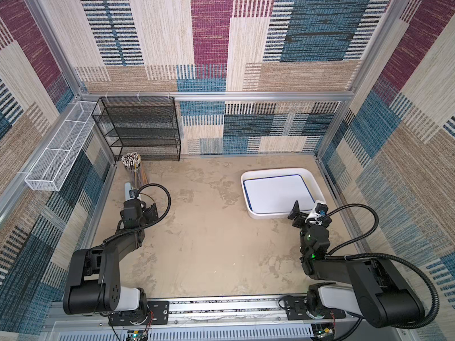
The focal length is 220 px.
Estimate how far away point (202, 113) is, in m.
1.070
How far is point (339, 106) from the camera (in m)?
1.038
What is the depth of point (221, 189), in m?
1.090
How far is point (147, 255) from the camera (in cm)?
88.5
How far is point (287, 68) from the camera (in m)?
0.893
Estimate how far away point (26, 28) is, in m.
0.686
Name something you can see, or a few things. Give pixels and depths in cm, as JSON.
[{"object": "white wire basket", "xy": [48, 173], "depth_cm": 71.4}, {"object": "black mesh shelf rack", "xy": [148, 127], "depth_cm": 111.5}]
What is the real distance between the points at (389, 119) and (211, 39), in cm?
71.3
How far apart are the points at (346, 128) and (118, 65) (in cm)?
105.3
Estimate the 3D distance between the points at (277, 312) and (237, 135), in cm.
82.3
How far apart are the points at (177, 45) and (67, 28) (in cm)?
38.6
